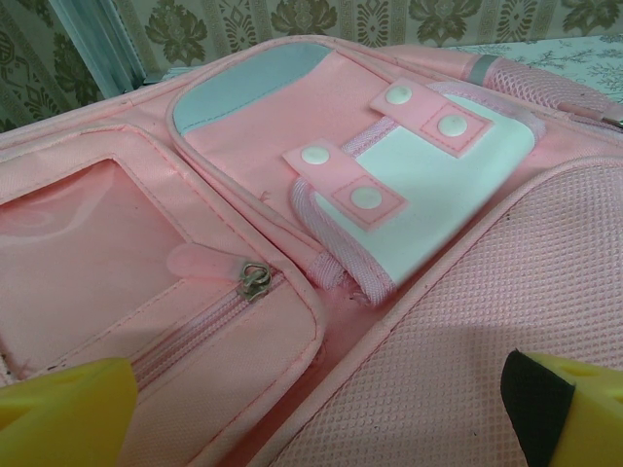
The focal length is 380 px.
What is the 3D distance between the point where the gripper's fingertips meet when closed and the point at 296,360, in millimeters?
24

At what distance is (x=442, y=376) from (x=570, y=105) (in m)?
0.17

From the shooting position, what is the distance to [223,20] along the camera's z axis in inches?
15.78

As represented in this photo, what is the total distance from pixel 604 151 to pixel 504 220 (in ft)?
0.24

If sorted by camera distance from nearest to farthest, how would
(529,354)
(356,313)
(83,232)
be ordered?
1. (529,354)
2. (356,313)
3. (83,232)

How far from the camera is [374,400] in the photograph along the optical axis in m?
0.10

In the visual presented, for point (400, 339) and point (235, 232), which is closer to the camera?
point (400, 339)

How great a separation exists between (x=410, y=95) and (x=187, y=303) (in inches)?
5.64

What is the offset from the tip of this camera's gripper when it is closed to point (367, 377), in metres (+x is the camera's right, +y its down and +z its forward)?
(0.013, 0.007, 0.016)

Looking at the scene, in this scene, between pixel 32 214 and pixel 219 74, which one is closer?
pixel 32 214

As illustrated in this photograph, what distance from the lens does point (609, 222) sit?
0.419 feet

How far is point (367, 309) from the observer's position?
0.14 metres

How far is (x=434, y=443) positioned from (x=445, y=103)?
0.488ft

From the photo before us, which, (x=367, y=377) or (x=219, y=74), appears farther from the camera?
(x=219, y=74)

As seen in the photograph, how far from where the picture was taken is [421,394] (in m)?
0.10

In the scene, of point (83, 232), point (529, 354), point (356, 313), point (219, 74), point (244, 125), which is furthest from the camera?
point (219, 74)

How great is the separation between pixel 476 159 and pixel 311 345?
4.29 inches

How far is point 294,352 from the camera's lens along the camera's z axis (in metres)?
0.12

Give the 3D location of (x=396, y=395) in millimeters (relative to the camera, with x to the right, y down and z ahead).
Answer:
(23, 45, 106)

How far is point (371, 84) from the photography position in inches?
8.18

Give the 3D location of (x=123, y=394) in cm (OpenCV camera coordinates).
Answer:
(-4.6, 3.8, 8.9)

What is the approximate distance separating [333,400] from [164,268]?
8.2cm

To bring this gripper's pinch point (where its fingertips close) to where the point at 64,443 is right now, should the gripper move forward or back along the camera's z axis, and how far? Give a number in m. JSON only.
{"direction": "back", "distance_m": 0.024}

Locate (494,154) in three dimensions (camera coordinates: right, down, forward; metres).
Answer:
(0.079, -0.035, 0.165)

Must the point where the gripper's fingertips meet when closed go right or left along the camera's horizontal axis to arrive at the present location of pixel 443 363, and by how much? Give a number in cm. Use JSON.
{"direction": "right", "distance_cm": 3.6}

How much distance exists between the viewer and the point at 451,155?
6.61 inches

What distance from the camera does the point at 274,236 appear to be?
0.15m
